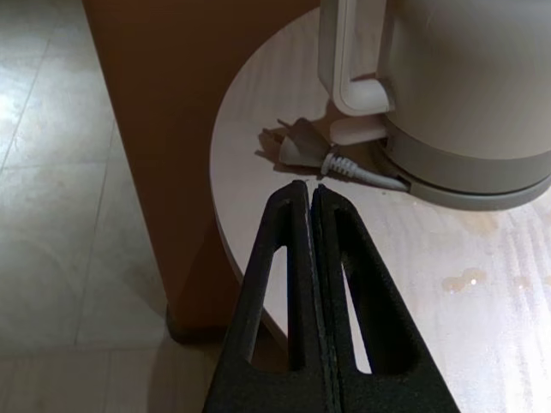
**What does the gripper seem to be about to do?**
It seems to be reaching for the plug of the kettle's cord.

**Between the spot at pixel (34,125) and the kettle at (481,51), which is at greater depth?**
The spot at pixel (34,125) is deeper.

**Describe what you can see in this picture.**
A pale electric kettle sits on its base on a light table with a curved edge, with a grey plug and cord lying beside it. A black gripper reaches in from the bottom of the view, its fingertips close to the plug. To the left are a reddish-brown panel and a tiled floor.

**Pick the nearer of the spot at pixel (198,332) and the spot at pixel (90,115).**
The spot at pixel (198,332), I think.

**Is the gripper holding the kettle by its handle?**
No, the gripper isn't touching the kettle's handle.

